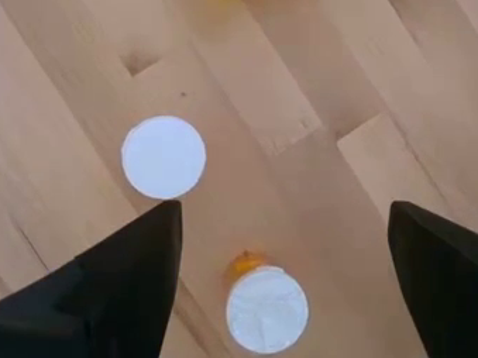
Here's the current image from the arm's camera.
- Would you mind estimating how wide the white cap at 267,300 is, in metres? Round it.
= 0.04
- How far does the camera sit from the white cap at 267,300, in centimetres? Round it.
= 25
